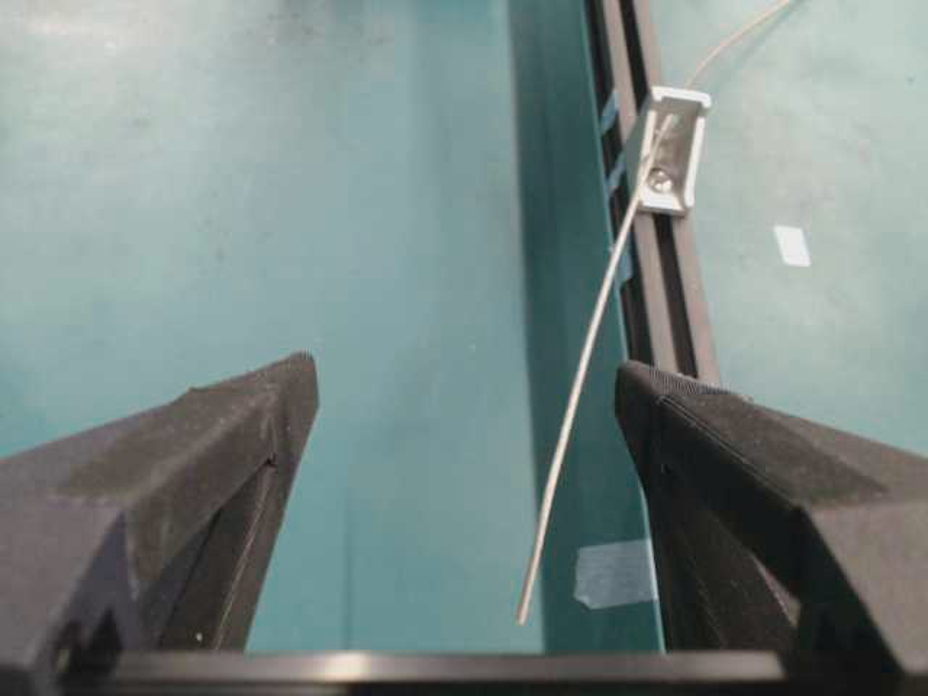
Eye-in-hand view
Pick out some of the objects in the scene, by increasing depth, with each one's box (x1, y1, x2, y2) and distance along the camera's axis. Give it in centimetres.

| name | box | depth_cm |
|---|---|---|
| white tape piece | [574, 539, 657, 609] | 26.4 |
| silver metal bracket | [624, 86, 712, 216] | 29.7 |
| white tape piece | [774, 225, 811, 267] | 34.8 |

